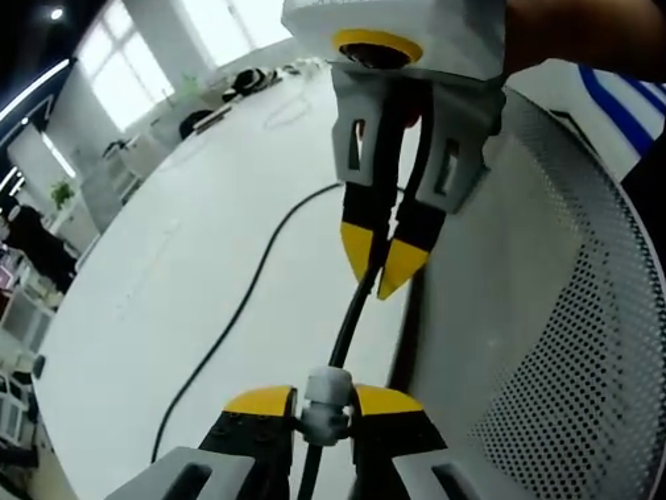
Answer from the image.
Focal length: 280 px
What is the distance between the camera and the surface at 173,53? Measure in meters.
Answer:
1.991 m
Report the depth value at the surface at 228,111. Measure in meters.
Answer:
1.243 m
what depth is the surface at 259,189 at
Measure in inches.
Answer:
23.4 in
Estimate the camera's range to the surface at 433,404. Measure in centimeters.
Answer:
23.7 cm
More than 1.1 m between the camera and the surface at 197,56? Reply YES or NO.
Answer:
YES
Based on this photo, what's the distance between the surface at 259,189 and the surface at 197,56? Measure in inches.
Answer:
100.7 in
